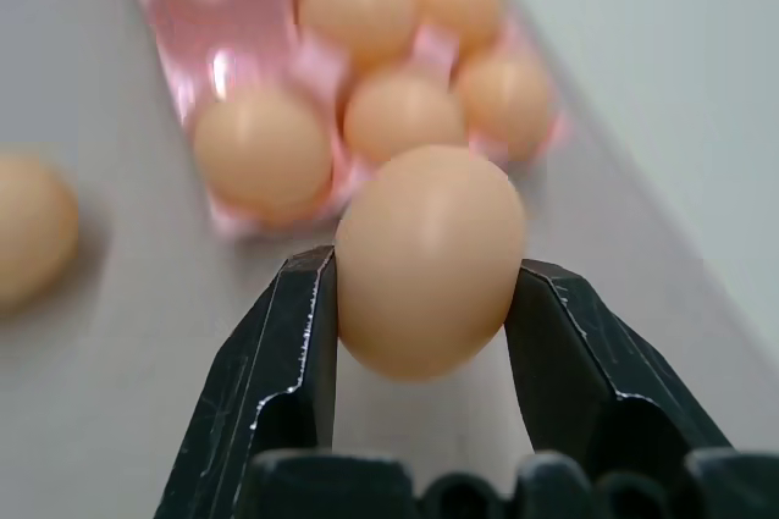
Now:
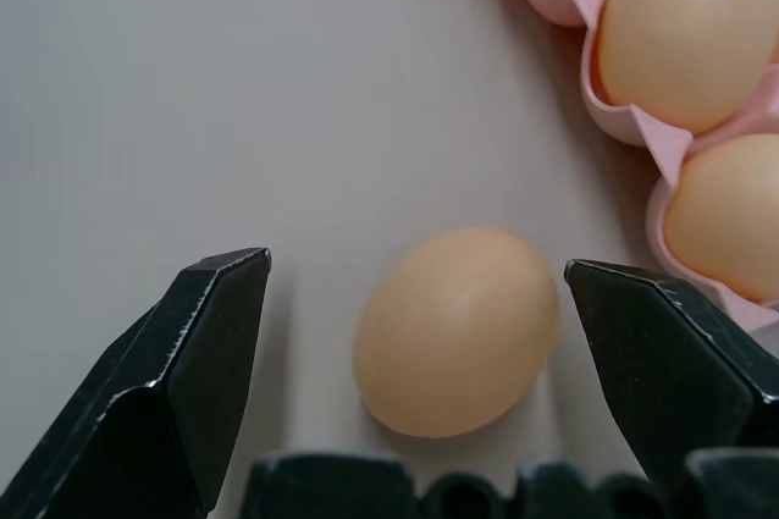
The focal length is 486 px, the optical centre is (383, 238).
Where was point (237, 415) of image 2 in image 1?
on the gripper
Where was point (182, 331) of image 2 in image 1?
on the gripper
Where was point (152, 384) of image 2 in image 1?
on the gripper
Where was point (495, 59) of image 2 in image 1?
[131, 33]
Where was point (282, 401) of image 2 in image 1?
out of view
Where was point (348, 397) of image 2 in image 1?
out of view
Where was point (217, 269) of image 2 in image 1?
on the gripper
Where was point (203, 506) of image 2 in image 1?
on the gripper
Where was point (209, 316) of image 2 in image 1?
on the gripper
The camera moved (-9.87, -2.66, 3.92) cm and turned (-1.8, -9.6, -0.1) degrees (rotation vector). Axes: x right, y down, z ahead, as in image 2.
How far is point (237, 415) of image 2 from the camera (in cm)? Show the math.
In image 1: it moves with the camera, so can't triangulate
Depth ≈ 7.8 cm
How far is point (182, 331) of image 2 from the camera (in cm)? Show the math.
In image 1: it moves with the camera, so can't triangulate
Depth ≈ 6.2 cm
